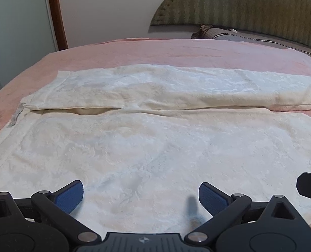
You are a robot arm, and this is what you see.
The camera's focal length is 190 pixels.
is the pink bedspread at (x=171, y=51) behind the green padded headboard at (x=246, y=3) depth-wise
No

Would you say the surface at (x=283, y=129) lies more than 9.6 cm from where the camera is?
Yes

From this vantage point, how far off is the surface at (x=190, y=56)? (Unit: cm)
51.7 cm

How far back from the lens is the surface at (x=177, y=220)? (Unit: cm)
14.5 cm

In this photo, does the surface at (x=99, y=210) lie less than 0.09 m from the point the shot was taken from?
No

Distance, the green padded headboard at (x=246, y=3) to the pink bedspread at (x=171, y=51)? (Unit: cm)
126.7 cm

